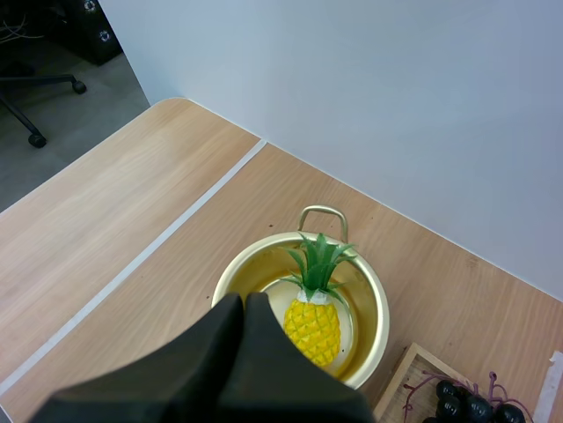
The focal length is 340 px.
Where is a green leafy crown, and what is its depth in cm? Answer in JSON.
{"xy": [323, 256], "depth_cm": 33.2}
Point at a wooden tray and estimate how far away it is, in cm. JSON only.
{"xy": [417, 360], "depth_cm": 34.3}
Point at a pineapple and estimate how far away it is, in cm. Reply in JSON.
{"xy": [311, 325], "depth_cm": 30.9}
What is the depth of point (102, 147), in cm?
55.5
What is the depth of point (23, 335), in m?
0.387
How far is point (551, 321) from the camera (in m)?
0.369
